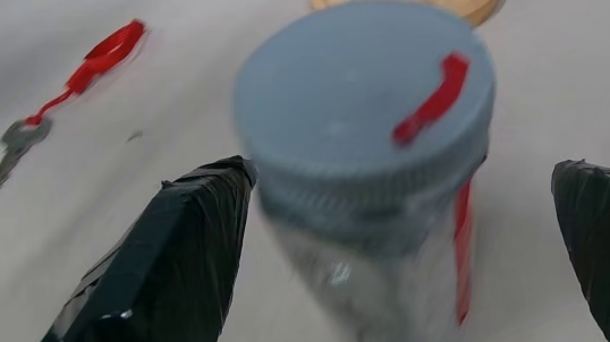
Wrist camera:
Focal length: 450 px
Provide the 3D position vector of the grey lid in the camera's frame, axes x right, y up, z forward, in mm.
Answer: (-6, 8, 83)
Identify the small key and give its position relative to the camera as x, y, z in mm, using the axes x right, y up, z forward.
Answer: (-179, -1, 238)
